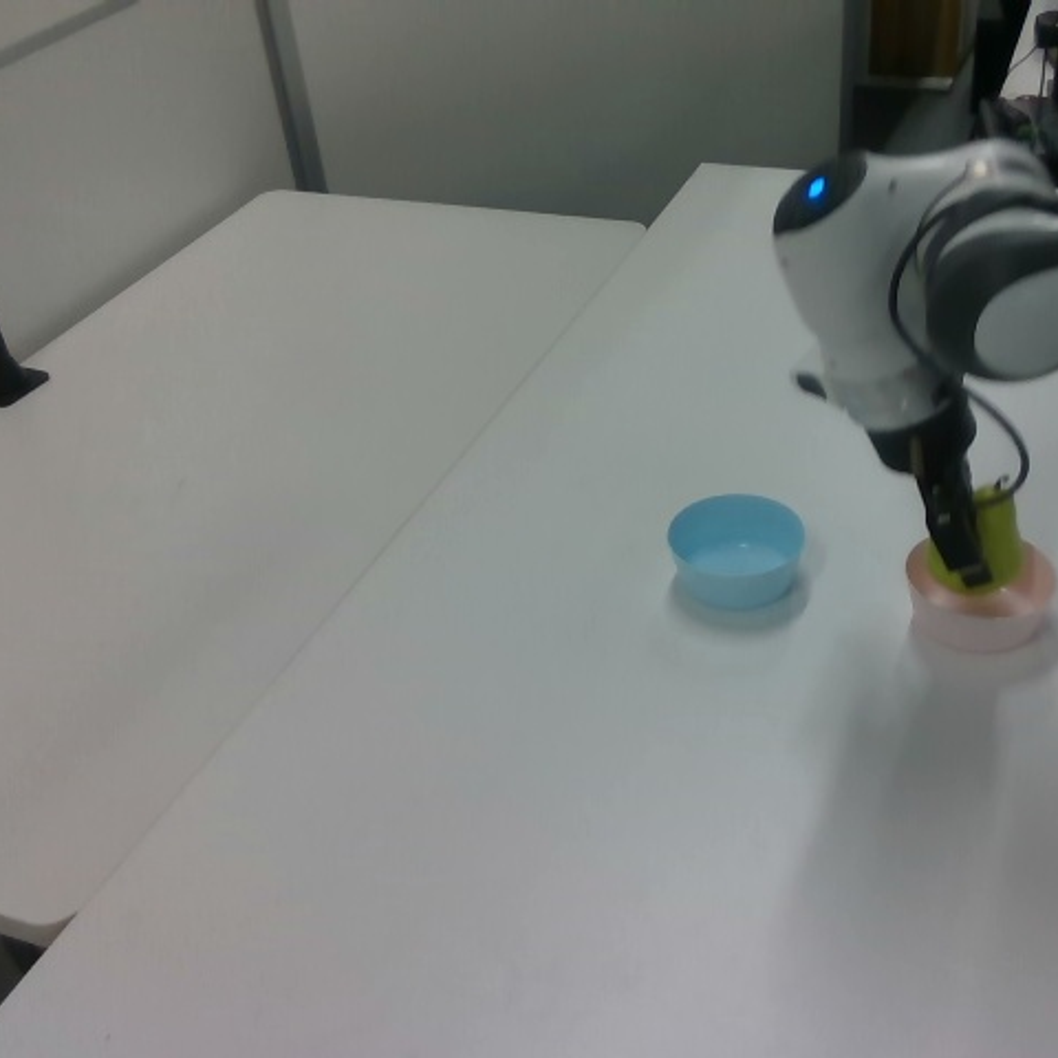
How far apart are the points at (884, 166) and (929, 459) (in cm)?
21.6
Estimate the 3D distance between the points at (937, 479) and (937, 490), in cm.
1.1
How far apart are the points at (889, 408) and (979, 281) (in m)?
0.160
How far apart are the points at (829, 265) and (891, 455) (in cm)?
17.1
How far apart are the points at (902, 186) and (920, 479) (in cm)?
22.2
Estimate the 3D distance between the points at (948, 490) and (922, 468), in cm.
2.8
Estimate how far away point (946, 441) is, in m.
0.938
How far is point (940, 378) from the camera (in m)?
0.902
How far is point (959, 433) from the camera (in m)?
0.942
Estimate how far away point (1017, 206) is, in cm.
78.6
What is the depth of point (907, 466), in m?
0.954
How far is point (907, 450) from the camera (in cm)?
94.2
